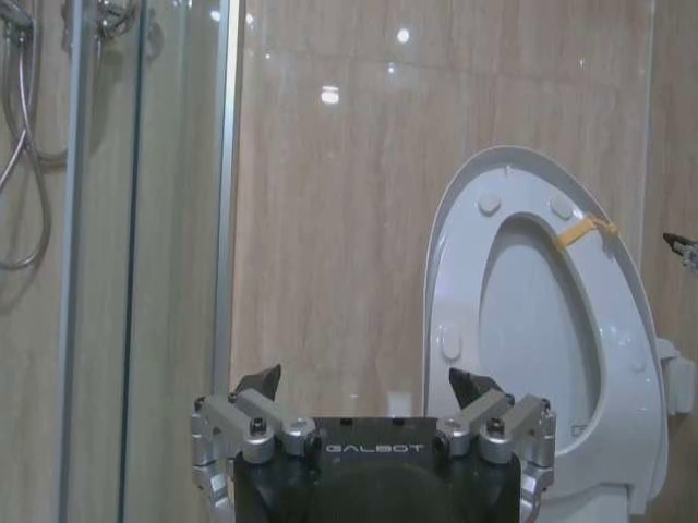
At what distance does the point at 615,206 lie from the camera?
92.4 cm

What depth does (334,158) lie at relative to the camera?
868mm

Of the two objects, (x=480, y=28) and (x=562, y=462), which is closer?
(x=562, y=462)

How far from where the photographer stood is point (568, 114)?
91.9 centimetres

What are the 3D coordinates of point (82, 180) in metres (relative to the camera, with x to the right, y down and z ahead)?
(-0.305, -0.074, 0.406)

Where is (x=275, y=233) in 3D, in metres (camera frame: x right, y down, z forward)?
(-0.178, -0.059, 0.847)

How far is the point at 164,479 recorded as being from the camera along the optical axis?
643 mm

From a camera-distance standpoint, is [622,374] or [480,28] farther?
[480,28]

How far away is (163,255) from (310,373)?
391mm

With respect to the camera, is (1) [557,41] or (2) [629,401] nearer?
(2) [629,401]

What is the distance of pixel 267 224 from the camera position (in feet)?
2.779

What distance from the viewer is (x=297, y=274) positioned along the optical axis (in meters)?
0.846

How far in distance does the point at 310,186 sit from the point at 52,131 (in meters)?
0.623

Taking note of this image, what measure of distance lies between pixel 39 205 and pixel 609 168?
1.425m

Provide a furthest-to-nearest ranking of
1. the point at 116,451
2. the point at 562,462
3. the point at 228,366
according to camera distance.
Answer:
1. the point at 228,366
2. the point at 562,462
3. the point at 116,451

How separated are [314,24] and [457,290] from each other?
2.025ft

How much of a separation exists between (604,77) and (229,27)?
95.3 cm

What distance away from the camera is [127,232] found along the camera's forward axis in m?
0.446

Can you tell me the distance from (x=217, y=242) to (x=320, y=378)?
328 mm

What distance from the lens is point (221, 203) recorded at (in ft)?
2.623

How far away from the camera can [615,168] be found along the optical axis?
3.037 feet

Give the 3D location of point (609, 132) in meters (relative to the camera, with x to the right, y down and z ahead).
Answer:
(0.680, -0.265, 0.925)

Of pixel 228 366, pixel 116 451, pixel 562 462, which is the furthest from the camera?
pixel 228 366
